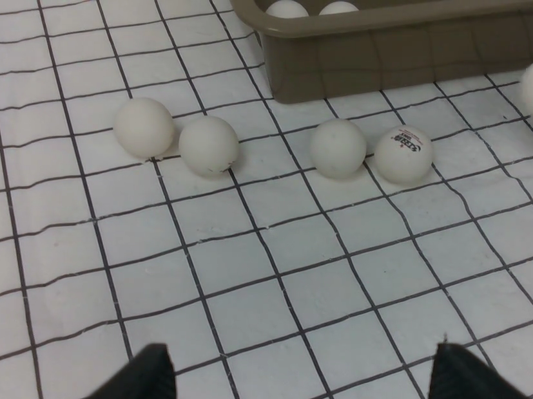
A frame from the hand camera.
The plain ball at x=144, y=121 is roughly 4.1 cm across.
